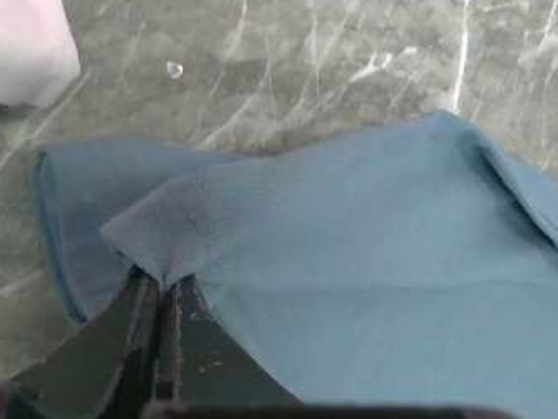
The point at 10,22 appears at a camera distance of 16 cm.
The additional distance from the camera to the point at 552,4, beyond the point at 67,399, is 29 cm.
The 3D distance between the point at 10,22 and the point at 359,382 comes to 22 cm.
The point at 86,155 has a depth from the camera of 23 cm.
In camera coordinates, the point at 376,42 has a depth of 30 cm.
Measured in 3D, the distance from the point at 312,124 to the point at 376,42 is 5 cm.
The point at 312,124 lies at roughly 29 cm from the camera.
